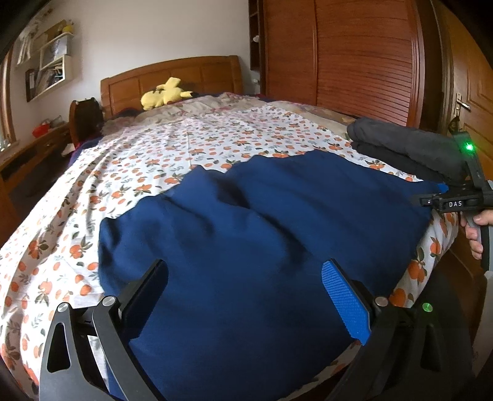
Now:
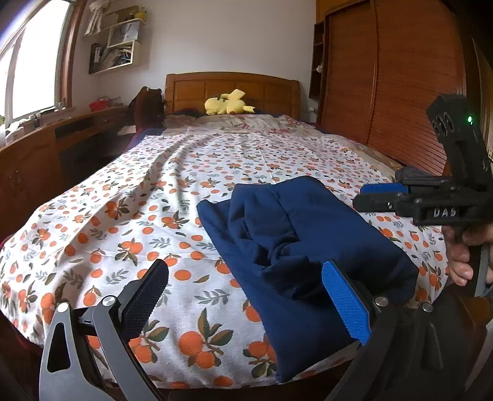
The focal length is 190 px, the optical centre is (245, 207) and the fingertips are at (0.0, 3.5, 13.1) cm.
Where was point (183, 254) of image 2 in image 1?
[75, 290]
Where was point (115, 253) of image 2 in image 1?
[35, 296]
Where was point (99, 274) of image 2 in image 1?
[27, 319]
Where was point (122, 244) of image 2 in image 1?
[40, 285]
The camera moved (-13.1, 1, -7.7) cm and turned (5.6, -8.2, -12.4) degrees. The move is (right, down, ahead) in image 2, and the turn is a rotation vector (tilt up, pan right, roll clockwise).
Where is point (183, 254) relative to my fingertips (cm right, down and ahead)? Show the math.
Same point in image 1: (75, 290)
Lens distortion: too large to triangulate
Depth ~ 25.6 cm
Right of the camera ~ -8.9 cm
Down from the camera ~ 6.7 cm
Offset = (right, down, depth) - fingertips = (-8.9, 6.7, 25.6) - (0.0, 3.5, 13.1) = (-8.9, 3.2, 12.5) cm
Between the fingers? no
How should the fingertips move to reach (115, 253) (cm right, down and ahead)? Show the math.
Same point in image 1: (35, 296)
Lens distortion: too large to triangulate
Depth ~ 23.6 cm
Right of the camera ~ -20.0 cm
Down from the camera ~ 7.1 cm
Offset = (right, down, depth) - fingertips = (-20.0, 7.1, 23.6) - (0.0, 3.5, 13.1) = (-20.0, 3.6, 10.5) cm
Between the fingers? no
